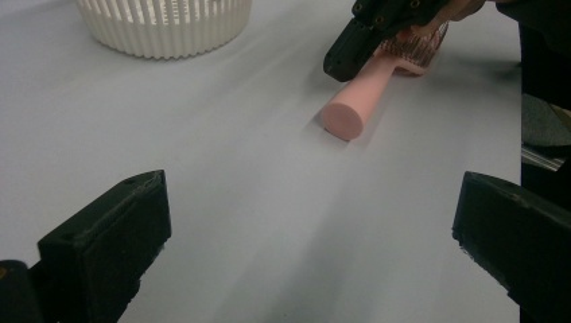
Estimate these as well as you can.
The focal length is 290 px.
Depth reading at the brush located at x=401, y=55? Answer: 25.1 cm
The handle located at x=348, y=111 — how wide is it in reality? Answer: 2.7 cm
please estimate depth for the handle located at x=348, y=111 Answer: 19.5 cm
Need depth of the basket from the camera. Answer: 20.8 cm
